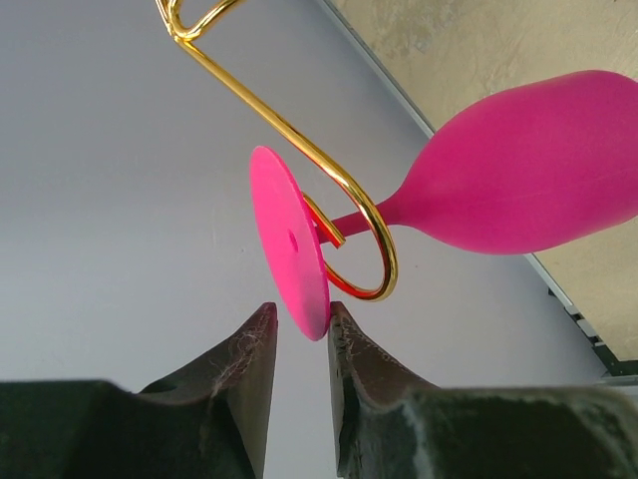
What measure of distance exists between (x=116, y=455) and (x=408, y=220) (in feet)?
0.40

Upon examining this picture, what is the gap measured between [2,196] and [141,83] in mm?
185

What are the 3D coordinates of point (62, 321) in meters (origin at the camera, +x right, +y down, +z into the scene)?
(-0.227, 0.068, 0.332)

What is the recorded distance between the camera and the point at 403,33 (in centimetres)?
42.0

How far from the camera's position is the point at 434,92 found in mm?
426

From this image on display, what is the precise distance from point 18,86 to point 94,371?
1.015 ft

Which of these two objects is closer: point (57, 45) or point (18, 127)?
point (18, 127)

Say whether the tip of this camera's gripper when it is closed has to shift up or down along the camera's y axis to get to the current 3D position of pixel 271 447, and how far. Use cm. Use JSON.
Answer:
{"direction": "down", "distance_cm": 15.3}

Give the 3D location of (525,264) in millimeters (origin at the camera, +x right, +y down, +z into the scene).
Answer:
(248, 27, 472)

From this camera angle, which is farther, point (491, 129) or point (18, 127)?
point (18, 127)

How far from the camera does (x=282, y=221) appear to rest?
138 mm

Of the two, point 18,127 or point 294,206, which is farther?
point 18,127

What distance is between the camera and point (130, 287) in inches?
14.03

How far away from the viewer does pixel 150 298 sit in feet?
1.17

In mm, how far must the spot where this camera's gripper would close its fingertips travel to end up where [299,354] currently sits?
238

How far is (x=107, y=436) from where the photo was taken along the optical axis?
0.04 m

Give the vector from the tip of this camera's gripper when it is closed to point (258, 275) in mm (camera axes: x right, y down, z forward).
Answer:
(-58, 8, 243)

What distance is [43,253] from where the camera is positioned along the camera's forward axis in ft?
1.14

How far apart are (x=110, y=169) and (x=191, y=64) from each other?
17.0cm

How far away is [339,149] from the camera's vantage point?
1.549 ft

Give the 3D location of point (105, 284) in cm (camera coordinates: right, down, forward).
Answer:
(-20.0, 3.8, 35.2)

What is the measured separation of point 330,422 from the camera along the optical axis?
13.92 inches

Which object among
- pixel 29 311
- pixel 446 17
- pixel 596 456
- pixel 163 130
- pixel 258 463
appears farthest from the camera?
pixel 163 130

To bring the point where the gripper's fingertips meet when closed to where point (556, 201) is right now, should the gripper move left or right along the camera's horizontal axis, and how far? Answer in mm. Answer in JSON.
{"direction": "right", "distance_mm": 84}

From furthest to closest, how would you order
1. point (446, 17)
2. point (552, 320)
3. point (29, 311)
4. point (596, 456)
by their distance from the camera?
point (552, 320), point (446, 17), point (29, 311), point (596, 456)

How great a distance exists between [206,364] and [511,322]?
17.09 inches

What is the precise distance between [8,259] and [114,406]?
0.40 meters
